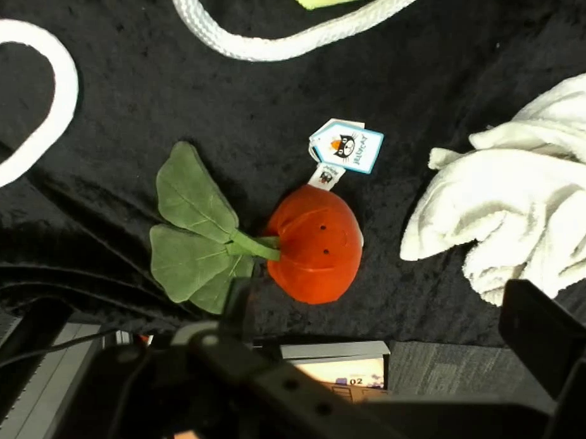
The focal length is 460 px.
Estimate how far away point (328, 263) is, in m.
0.314
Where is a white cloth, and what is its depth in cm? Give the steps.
Location: (543, 190)
Edge pixels: (487, 130), (580, 280)
Span in the image = sqrt((580 - 487)^2 + (280 - 130)^2) = 176 px
Actual span: about 13.2 cm
Depth = focal length * actual span / span in the image = 460 * 13.2 / 176 = 34.5 cm
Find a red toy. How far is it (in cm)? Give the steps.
Location: (311, 246)
Edge pixels: (284, 290), (344, 201)
Span in the image = sqrt((344 - 284)^2 + (290 - 201)^2) = 107 px
Actual span: about 7.8 cm
Depth = focal length * actual span / span in the image = 460 * 7.8 / 107 = 33.5 cm
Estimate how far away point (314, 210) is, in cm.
32.0
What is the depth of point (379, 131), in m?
0.348
